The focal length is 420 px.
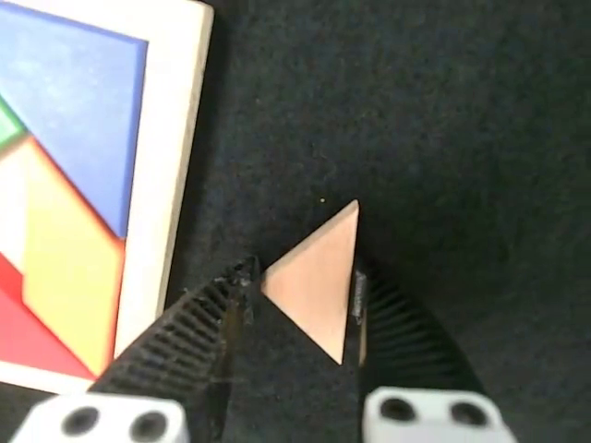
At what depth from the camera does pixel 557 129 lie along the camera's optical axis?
113mm

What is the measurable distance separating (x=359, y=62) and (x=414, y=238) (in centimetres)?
5.5

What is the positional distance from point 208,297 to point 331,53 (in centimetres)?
7.1

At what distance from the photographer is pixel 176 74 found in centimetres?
9.9

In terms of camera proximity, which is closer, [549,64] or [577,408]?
[549,64]

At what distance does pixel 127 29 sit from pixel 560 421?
195 millimetres

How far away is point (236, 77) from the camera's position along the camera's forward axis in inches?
4.37

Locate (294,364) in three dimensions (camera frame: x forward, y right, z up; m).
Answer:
(0.148, 0.001, -0.053)

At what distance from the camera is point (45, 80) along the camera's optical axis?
100mm

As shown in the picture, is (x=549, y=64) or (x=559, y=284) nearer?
(x=549, y=64)

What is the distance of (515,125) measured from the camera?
11.3cm

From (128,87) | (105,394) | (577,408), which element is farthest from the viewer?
(577,408)

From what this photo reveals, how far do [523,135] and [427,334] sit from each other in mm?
61

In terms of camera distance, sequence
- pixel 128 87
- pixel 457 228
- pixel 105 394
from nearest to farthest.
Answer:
pixel 105 394
pixel 128 87
pixel 457 228

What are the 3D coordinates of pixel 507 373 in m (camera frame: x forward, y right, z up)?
(0.149, 0.077, -0.056)

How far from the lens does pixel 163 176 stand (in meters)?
0.111

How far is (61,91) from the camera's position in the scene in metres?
0.101

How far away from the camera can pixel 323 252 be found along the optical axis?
0.127m

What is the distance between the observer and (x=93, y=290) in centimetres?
12.5

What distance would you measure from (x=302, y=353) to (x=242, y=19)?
0.107 m

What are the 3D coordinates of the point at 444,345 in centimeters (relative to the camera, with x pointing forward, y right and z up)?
(9.3, 3.4, -2.9)

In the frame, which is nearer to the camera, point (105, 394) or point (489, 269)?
point (105, 394)

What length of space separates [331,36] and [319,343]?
0.093m
